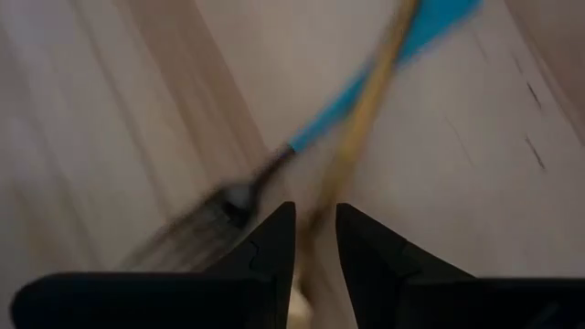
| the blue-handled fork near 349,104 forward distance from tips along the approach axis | 0.025 metres |
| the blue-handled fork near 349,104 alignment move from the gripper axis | 0.012 metres to the right and 0.038 metres up |
